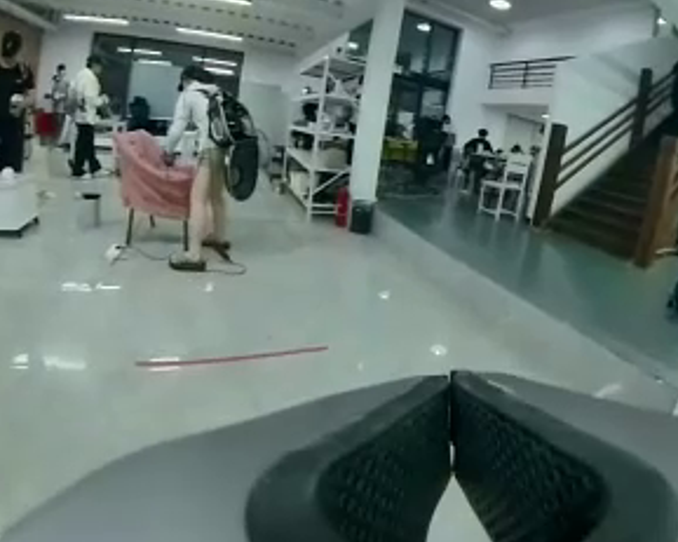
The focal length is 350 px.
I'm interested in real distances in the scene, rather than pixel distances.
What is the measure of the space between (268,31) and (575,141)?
4.57 metres

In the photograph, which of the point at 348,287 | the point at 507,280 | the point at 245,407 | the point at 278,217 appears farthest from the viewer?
the point at 278,217

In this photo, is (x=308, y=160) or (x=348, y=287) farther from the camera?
(x=308, y=160)

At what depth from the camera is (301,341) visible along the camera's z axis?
1.96 m

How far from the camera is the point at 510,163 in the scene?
3.75 metres

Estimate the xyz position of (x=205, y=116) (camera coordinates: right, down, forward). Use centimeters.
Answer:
(-99.9, -105.4, 242.7)

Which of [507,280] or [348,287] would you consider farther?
[348,287]

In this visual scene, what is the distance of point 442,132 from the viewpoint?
431.0cm

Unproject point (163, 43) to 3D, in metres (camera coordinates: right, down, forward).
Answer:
(-2.818, -3.174, 4.630)

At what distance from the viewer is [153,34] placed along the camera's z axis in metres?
4.55

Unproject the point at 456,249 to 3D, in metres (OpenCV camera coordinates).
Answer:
(0.921, -0.153, 2.723)

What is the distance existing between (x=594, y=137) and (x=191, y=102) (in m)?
4.21

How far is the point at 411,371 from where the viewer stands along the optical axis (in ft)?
5.72

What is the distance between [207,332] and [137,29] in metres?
5.14

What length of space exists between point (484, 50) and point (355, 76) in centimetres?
192.6

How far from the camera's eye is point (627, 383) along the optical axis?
4.251 ft

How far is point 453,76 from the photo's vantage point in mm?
4063

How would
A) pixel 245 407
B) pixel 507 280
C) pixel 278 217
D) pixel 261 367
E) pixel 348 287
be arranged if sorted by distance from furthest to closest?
pixel 278 217, pixel 348 287, pixel 507 280, pixel 261 367, pixel 245 407

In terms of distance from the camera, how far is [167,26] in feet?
14.76

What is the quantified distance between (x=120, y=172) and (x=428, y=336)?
253.0 cm

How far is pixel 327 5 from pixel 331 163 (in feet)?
7.07

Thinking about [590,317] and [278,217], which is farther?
[278,217]

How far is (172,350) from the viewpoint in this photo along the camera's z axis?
1.78 metres
